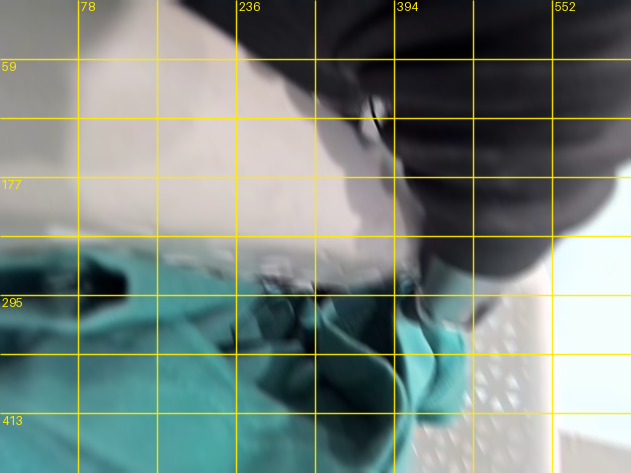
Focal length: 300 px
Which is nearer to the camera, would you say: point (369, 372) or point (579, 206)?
Point (579, 206) is the nearer one.
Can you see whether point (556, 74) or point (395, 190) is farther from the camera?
The more distant is point (395, 190).
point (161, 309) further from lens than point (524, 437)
no
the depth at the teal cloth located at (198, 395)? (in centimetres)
Around 7.4 cm.
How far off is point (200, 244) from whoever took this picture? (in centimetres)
I'd say 6.6 cm.
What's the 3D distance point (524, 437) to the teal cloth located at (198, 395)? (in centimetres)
They're about 17.8 cm apart.
